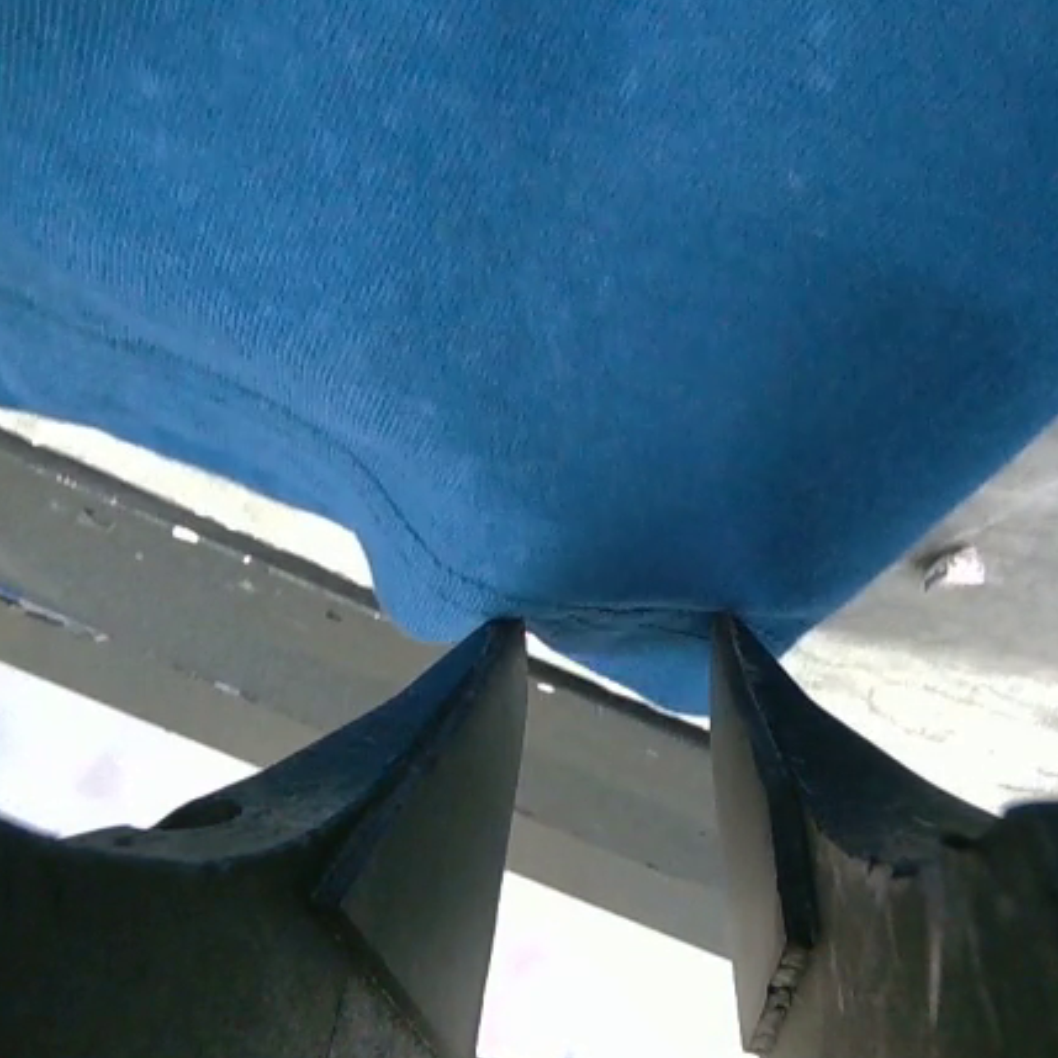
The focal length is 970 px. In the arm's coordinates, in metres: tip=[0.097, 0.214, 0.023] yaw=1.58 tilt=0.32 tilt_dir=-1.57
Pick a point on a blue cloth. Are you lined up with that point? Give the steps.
Blue cloth: at (625, 270)
Where the gripper would land: (614, 638)
Gap right in the image: about 0.003 m
Gap up in the image: about 0.065 m
Image right, in the arm's axes = (cos(yaw), sin(yaw)) = (cos(1.58), sin(1.58)) = (-0.009, 1.000)
Image up, in the arm's axes = (-sin(yaw), cos(yaw)) = (-1.000, -0.009)
Move = gap right * image right + gap up * image up = 0.003 * (-0.009, 1.000) + 0.065 * (-1.000, -0.009) = (-0.065, 0.002) m
Goal = tip + move = (0.097, 0.214) + (-0.065, 0.002) = (0.032, 0.216) m
Distance to move = sqrt((-0.065)^2 + 0.002^2) = 0.065 m
Lined up (within 0.02 m)? 0.065 >= 0.02, so no
